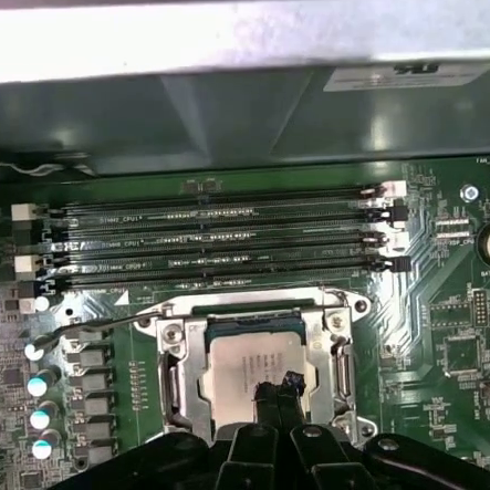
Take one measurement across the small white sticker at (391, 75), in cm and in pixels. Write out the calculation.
Real size ≈ 3.0 cm
Edge pixels: (329, 79), (487, 71)
Apparent size = sqrt((487 - 329)^2 + (79 - 71)^2) = 158 px
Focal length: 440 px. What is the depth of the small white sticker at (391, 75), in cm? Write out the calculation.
Distance from the camera = focal length * real size / apparent size = 440 * 3.0 / 158 = 8.4 cm
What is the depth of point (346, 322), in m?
0.19
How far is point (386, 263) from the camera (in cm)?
18.0
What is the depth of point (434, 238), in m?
0.20
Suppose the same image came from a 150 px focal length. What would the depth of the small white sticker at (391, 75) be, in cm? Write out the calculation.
Distance from the camera = focal length * real size / apparent size = 150 * 3.0 / 158 = 2.8 cm
